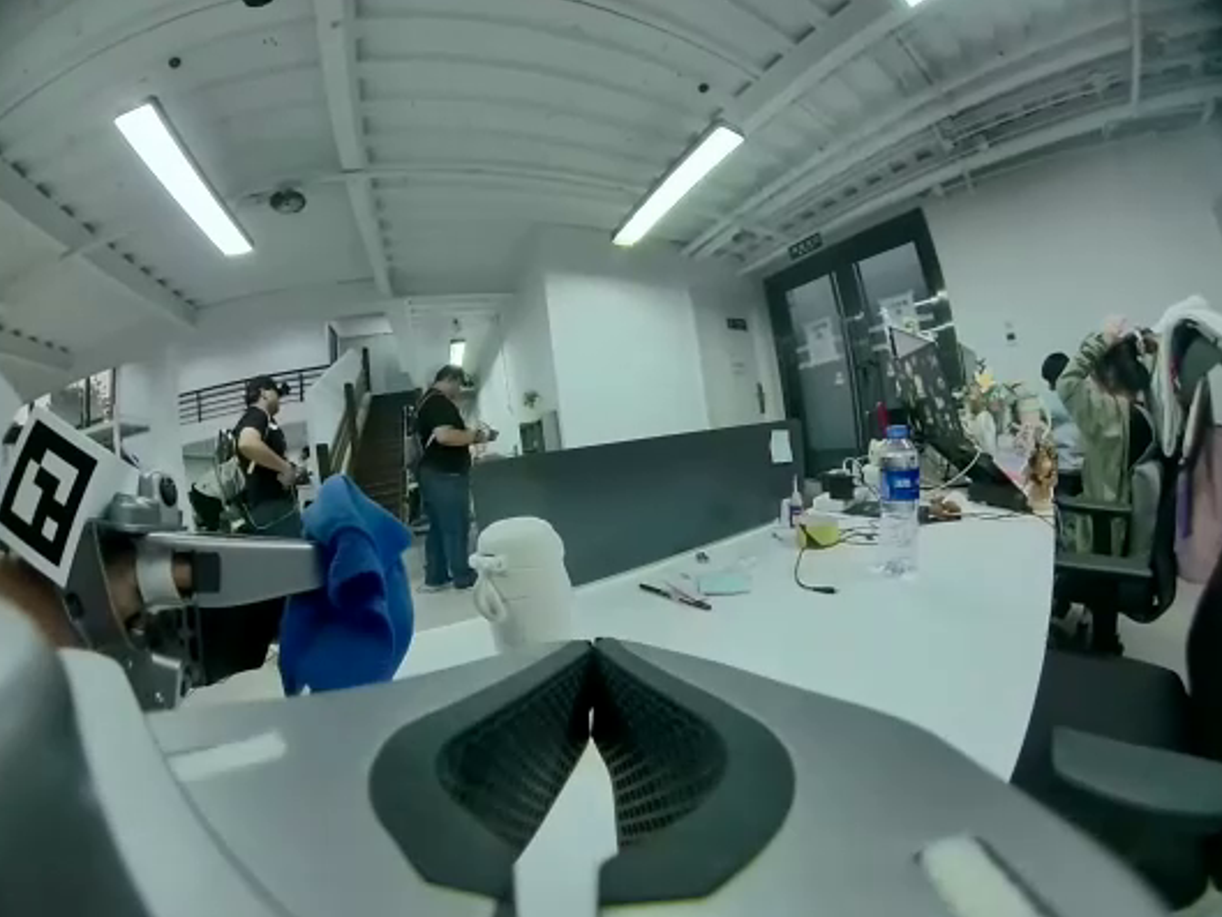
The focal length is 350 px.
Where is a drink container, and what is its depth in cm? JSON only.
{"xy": [520, 580], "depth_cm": 23.3}
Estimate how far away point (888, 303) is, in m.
2.460
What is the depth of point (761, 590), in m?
0.503
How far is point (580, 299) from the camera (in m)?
2.639
